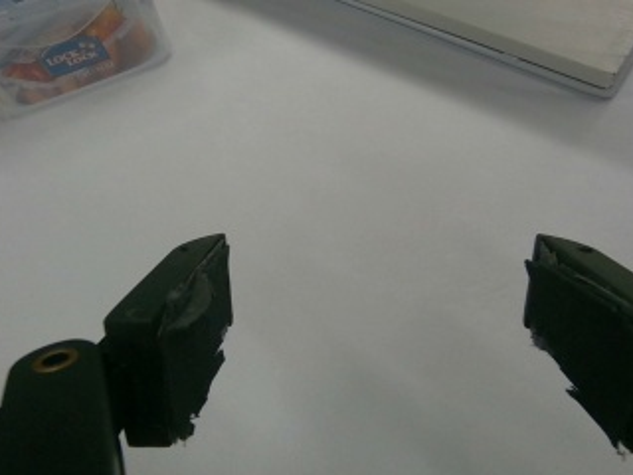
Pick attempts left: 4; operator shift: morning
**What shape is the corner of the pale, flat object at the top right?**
Slightly rounded

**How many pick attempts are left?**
4 pick attempts

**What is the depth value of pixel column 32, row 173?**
24.5 centimetres

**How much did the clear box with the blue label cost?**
I can't tell from the photo how much the clear box cost.

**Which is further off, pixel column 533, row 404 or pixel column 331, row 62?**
pixel column 331, row 62

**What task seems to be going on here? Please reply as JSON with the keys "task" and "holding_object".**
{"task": "unclear; the gripper is open above a white surface", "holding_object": false}

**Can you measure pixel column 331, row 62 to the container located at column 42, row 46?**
16.2 centimetres

